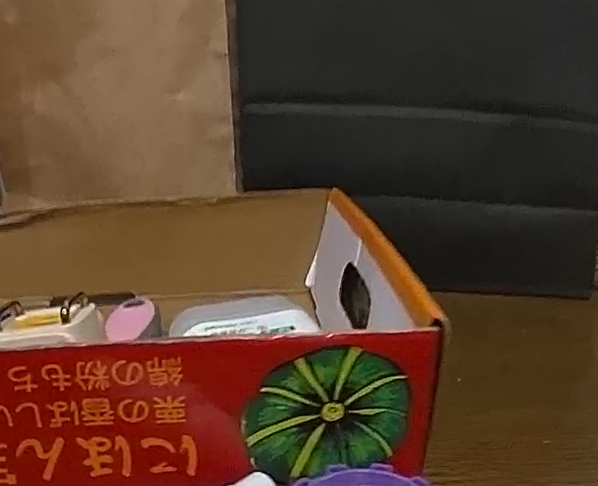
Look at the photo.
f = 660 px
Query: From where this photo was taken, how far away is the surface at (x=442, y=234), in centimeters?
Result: 45.7 cm
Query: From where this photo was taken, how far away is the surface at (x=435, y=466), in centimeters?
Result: 26.4 cm
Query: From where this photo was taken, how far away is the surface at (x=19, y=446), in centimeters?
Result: 21.5 cm
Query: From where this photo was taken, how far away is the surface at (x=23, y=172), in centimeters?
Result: 52.0 cm
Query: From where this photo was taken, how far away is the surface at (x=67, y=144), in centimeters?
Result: 49.9 cm
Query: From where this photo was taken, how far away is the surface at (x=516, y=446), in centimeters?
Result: 27.9 cm
